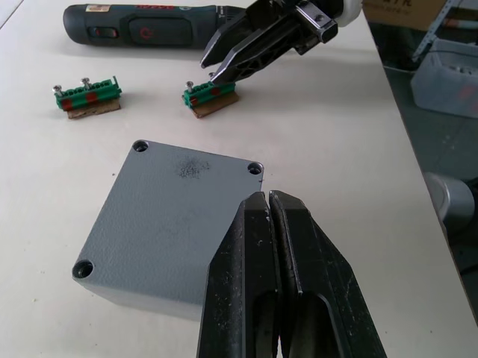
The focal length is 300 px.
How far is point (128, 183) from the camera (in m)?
0.145
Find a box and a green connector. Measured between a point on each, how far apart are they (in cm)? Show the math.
Box: at (412, 10), depth ~ 117.8 cm
Green connector: at (98, 92), depth ~ 23.7 cm
Gap across the image ~ 101.4 cm
Depth gap = 117.8 - 23.7 = 94.1 cm
Straight-line distance = sqrt(gap across the image**2 + depth gap**2) = sqrt(101.4**2 + 94.1**2) = 138.3 cm
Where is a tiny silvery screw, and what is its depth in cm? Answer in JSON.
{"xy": [85, 81], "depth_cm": 22.8}
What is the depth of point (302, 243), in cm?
6.7
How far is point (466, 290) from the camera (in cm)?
19.0
